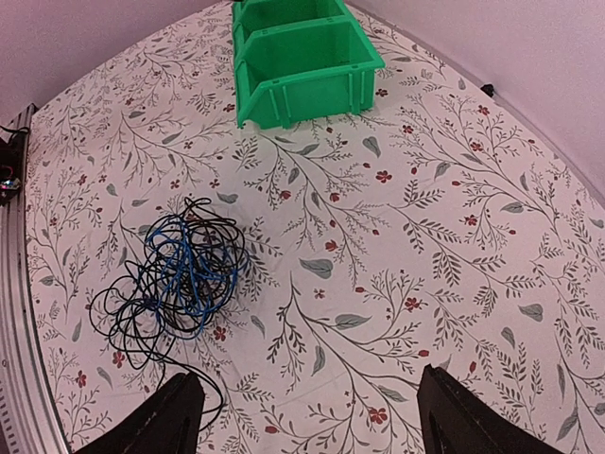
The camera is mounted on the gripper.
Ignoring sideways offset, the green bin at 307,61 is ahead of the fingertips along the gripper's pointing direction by 0.404 meters.
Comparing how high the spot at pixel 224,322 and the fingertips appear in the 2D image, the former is higher.
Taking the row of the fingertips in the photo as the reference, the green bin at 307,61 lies above it.
